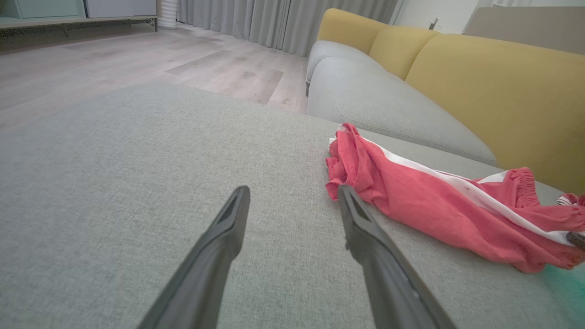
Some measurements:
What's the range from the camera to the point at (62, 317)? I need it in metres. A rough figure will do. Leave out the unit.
0.12
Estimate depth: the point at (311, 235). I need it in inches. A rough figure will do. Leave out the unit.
8
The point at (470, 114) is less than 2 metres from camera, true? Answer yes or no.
yes
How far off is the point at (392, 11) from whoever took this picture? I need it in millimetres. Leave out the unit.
2953
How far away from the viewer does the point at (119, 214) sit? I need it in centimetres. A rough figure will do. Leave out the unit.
17
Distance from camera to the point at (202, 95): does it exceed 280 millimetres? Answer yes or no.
yes
